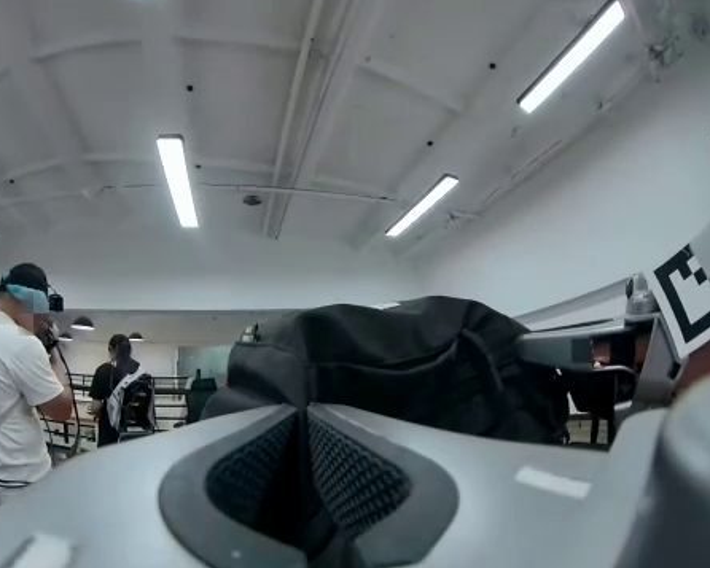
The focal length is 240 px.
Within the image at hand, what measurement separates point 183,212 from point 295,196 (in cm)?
158.2

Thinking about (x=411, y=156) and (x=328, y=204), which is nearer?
(x=411, y=156)

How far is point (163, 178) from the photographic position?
2337 millimetres

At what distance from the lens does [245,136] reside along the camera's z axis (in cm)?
221.8

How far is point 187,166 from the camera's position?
1.49 m

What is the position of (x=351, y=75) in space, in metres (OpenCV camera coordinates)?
(0.050, -1.757, 1.691)

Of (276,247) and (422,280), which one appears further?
(422,280)

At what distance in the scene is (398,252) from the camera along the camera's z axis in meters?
4.96

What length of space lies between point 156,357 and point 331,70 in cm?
593.3

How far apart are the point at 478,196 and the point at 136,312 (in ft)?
17.76

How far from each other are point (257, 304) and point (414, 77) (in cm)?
339.2

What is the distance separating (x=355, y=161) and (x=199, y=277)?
2716 millimetres

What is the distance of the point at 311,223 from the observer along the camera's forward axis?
3882 millimetres

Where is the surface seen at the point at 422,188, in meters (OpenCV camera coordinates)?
(0.997, -1.355, 3.372)

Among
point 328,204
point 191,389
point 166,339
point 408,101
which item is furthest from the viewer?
point 166,339

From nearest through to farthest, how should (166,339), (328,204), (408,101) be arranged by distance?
(408,101), (328,204), (166,339)

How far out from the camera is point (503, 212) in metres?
3.43

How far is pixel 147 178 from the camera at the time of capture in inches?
88.28

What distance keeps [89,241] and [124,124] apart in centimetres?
210.0

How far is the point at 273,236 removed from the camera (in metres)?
3.85

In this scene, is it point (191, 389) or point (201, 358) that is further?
point (201, 358)

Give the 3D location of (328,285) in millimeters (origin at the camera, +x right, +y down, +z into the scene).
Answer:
(-442, 26, 4086)

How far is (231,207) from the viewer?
10.344 ft
